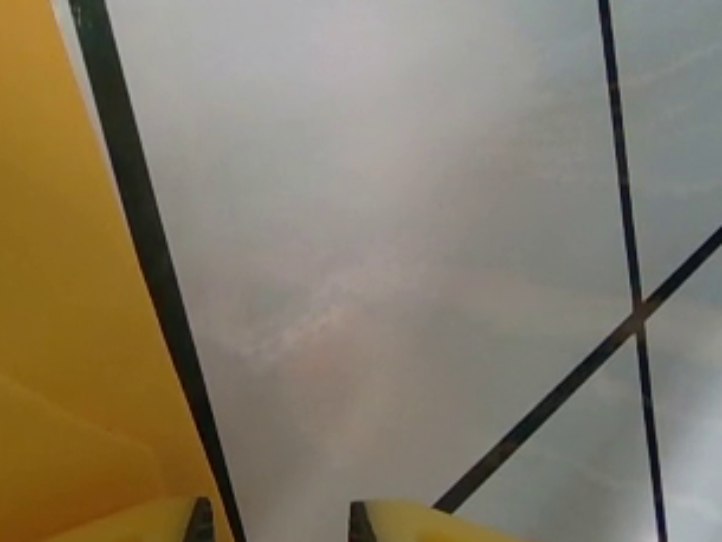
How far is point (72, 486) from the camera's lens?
0.085 meters

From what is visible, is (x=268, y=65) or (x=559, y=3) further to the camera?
(x=559, y=3)

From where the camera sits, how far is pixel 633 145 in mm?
173

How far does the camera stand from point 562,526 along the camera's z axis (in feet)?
0.547

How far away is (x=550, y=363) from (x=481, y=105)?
4.7cm

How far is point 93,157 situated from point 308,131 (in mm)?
31

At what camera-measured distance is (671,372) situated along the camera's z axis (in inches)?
7.70

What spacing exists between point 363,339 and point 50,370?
46 mm

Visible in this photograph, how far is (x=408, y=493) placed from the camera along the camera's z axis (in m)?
0.132

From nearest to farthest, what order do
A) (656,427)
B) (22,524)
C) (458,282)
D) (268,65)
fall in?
(22,524) < (268,65) < (458,282) < (656,427)

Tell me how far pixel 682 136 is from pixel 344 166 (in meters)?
0.100

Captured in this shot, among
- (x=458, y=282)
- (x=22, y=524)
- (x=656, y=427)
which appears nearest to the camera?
(x=22, y=524)

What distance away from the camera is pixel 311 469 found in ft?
0.379

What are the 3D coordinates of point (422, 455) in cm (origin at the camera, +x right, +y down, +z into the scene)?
(0.8, 2.5, 13.3)

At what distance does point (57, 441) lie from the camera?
0.084m

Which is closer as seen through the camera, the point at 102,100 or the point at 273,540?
the point at 102,100

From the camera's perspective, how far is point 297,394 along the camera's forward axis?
0.368 feet

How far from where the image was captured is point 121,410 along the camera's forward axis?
90mm

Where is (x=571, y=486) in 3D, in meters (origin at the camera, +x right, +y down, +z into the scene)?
(0.036, 0.037, 0.168)

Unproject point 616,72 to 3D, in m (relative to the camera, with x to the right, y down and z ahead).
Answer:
(0.044, -0.035, 0.165)

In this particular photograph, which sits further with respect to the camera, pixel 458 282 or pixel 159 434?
pixel 458 282
